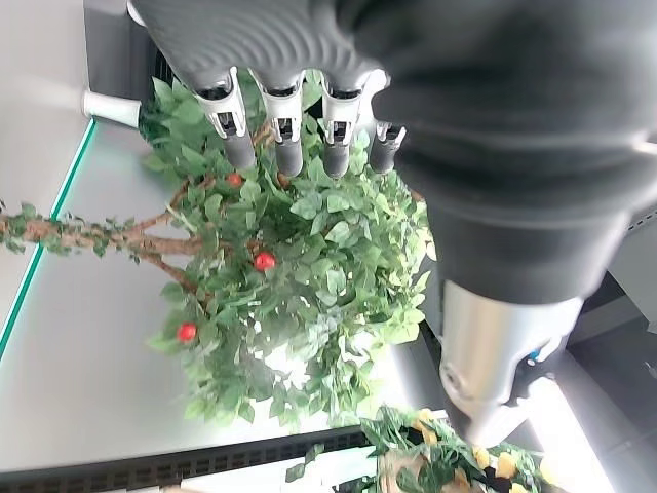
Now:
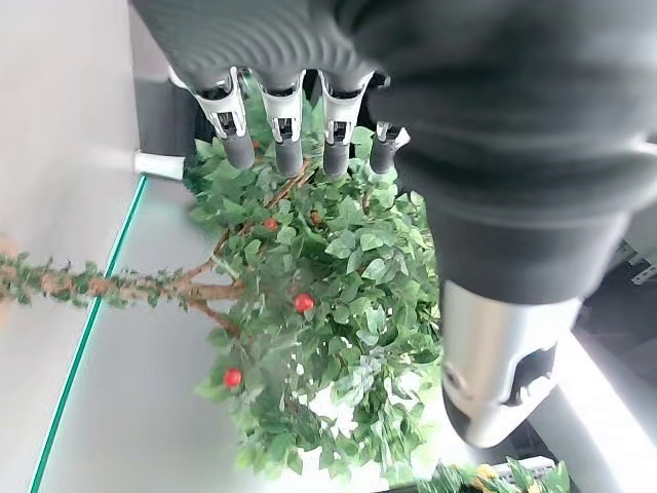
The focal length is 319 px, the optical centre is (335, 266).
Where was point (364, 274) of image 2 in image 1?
[328, 237]
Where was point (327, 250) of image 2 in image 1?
[293, 208]
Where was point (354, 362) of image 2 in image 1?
[311, 320]
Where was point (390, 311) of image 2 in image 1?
[350, 275]
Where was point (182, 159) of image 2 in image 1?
[137, 104]
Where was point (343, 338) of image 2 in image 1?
[302, 298]
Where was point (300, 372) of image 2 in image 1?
[257, 329]
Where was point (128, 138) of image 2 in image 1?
[77, 75]
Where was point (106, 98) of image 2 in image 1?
[52, 24]
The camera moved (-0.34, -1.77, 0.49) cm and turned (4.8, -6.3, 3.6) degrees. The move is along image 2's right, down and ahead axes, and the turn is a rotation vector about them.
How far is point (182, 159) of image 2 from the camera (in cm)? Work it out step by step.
Same point in image 1: (137, 104)
Lens distortion: small
With the camera's turn undone = (137, 104) rotated by (-4.8, 6.3, -3.6) degrees = (181, 155)
Parallax in y = 155 − 159 = -4 px, too small to triangulate
Depth by eye ≈ 105.2 cm
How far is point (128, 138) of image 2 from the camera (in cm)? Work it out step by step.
Same point in image 1: (77, 75)
Lens distortion: small
With the camera's turn undone = (77, 75) rotated by (-4.8, 6.3, -3.6) degrees = (130, 136)
Parallax in x = 130 − 128 = 2 px, too small to triangulate
Depth by eye ≈ 100.0 cm
